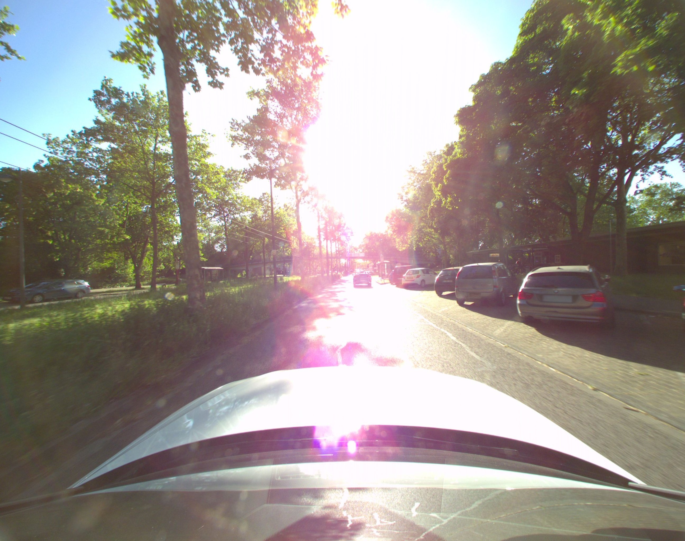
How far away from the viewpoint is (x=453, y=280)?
40.9 ft

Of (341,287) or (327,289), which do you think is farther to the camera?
(341,287)

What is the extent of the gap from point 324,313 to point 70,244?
25.7 m

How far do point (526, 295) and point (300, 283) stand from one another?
41.4 ft

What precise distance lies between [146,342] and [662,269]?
32.5 metres

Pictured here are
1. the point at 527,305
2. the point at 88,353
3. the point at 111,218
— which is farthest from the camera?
the point at 111,218

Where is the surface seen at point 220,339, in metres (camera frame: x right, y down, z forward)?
(-2.50, 1.37, 5.06)

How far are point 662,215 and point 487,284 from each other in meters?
90.5

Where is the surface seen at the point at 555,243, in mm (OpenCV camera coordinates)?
(22581, -2706, 27823)

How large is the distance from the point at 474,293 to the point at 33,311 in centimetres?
1692

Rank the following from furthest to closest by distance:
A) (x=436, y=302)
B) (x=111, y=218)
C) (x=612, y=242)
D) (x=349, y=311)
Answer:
(x=111, y=218) > (x=612, y=242) > (x=436, y=302) > (x=349, y=311)

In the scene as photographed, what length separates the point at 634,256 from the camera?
22.1 metres

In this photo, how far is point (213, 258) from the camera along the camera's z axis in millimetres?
73854

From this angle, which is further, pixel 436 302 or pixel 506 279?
pixel 436 302

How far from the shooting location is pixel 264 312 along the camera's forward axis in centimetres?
817

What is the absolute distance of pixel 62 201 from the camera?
1997cm

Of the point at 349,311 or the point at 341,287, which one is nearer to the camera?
the point at 349,311

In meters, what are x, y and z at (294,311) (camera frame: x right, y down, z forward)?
(-2.03, 1.61, 9.78)

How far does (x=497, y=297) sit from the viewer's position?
9215 millimetres

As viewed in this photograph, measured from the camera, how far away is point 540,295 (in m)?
5.96

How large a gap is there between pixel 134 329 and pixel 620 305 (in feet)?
41.1

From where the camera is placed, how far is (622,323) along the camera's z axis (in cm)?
606

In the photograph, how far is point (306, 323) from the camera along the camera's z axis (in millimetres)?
7545
